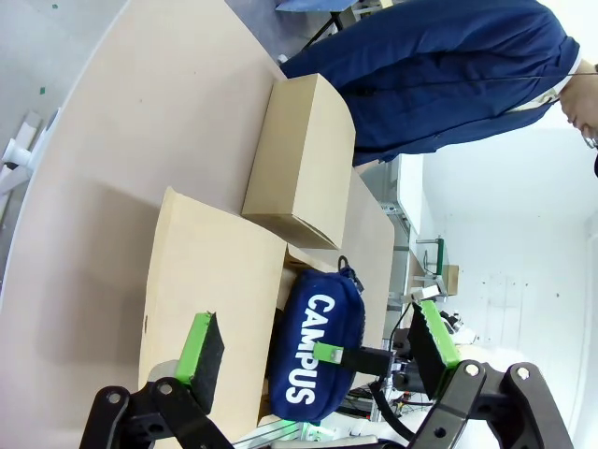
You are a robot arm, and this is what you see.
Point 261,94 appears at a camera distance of 51.2 centimeters.
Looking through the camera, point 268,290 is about 40.0 centimeters away.
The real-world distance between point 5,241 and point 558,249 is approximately 434.2 centimeters.
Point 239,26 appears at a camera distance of 45.3 centimeters.
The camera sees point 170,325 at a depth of 26.3 centimeters.
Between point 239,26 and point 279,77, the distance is 12.4 centimeters.
